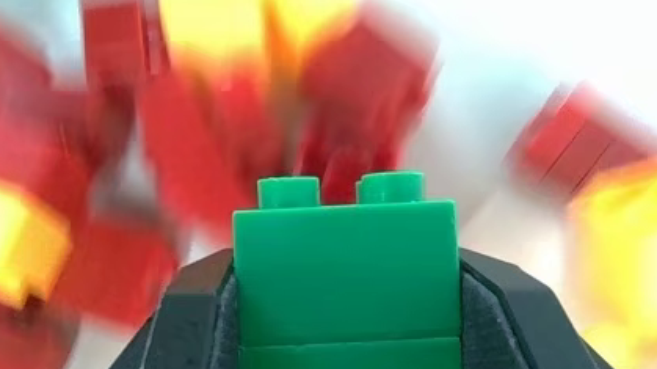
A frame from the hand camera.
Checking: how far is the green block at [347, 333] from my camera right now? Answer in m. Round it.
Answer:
Roughly 0.09 m from the viewpoint.
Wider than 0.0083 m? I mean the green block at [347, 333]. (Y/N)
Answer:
Y.
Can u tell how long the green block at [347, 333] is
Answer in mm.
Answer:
Somewhere around 31 mm.
